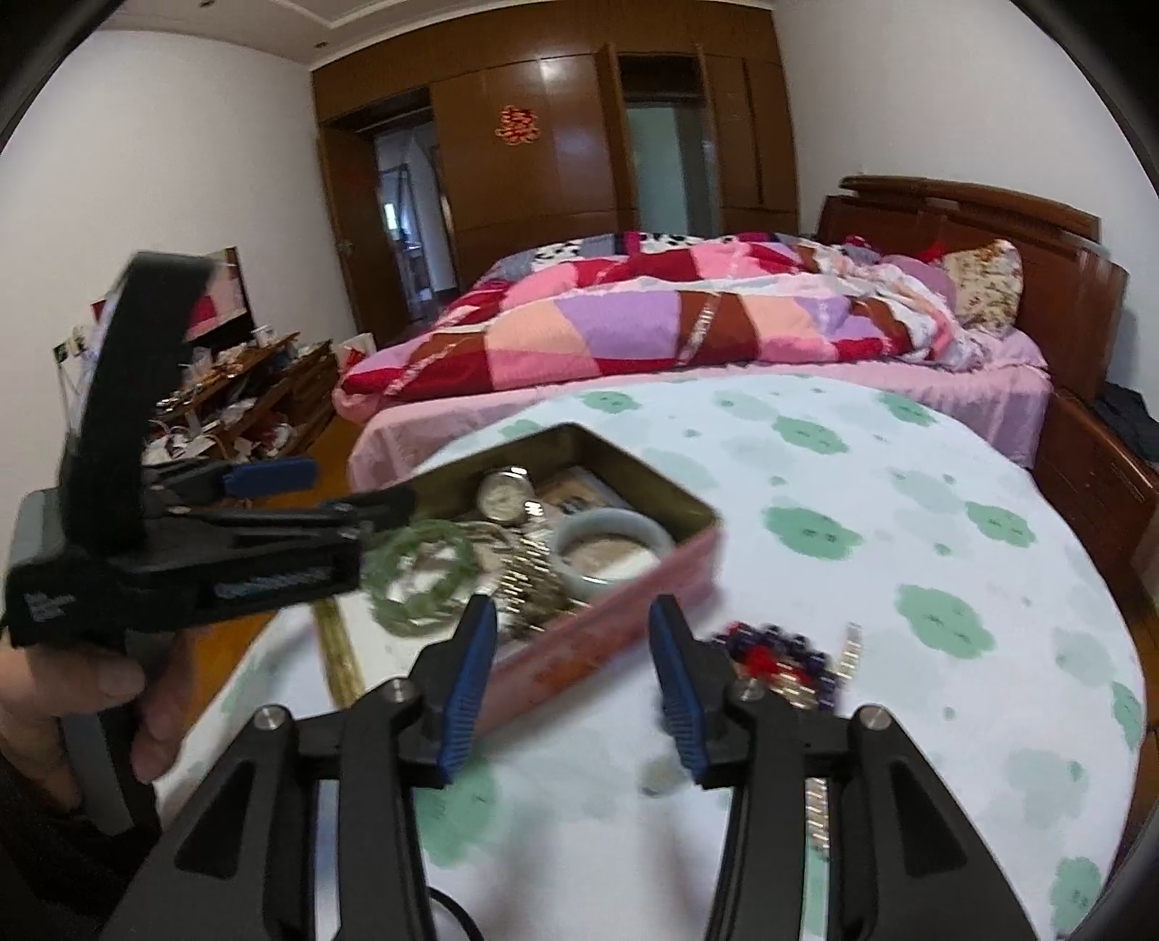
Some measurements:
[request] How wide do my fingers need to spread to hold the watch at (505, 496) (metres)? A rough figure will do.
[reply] 0.04 m
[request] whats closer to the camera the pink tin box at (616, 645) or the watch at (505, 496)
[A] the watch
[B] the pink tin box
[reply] B
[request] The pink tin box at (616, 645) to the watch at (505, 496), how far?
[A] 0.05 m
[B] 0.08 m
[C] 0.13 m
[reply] C
